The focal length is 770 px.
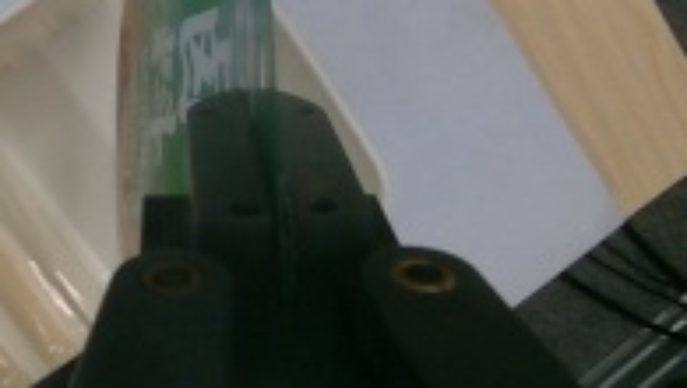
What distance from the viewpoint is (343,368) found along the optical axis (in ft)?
0.277

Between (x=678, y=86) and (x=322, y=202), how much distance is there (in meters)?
0.390

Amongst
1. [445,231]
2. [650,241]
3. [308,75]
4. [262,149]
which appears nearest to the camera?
[262,149]

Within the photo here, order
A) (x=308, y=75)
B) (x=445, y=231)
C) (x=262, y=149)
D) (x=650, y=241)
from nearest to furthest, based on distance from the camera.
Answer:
(x=262, y=149), (x=308, y=75), (x=445, y=231), (x=650, y=241)

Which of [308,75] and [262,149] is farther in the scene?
[308,75]

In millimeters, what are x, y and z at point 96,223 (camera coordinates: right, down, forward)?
(-109, 14, 329)

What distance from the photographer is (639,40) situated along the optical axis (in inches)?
16.78

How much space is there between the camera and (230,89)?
12.2 centimetres

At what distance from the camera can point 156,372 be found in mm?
61

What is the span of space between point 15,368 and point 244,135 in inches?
10.42

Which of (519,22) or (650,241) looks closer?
(519,22)

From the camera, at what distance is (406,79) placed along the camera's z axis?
0.372 metres

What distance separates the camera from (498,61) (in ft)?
1.266

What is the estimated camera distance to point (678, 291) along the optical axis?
1.232 meters

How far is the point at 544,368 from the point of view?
6.6cm

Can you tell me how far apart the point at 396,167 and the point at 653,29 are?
16.1 centimetres

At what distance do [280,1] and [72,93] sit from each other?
10.4cm

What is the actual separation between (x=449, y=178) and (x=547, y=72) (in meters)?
0.080

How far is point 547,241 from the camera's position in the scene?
405 millimetres

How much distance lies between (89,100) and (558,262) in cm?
24.0

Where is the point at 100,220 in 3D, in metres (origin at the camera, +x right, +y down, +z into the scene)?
(-0.107, 0.012, 0.329)

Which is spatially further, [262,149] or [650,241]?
[650,241]

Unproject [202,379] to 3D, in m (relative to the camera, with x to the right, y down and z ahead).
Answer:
(-0.011, 0.015, 0.061)
